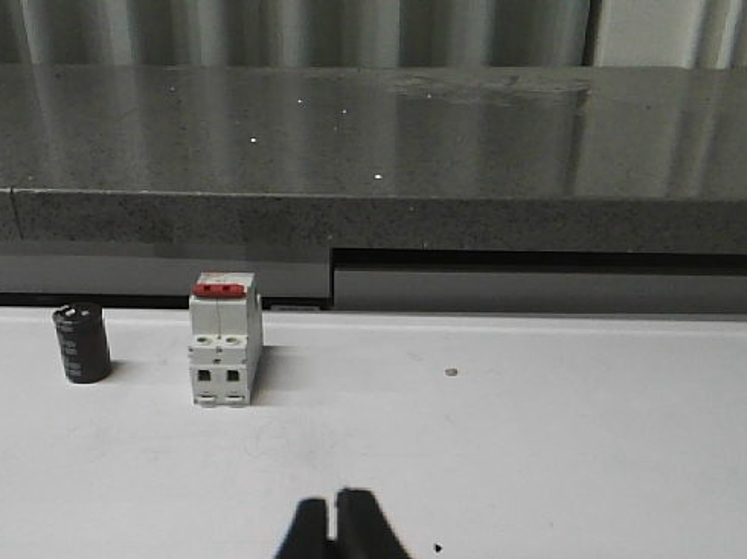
Prompt: Ignore everything else; how wide is the black cylinder at pixel column 81, row 334 (centimeters)?
Response: It's about 2.9 centimeters across.

Prompt: What's the span of the black cylinder at pixel column 81, row 334 along its longest direction (centimeters)?
Response: Best guess, 5.2 centimeters.

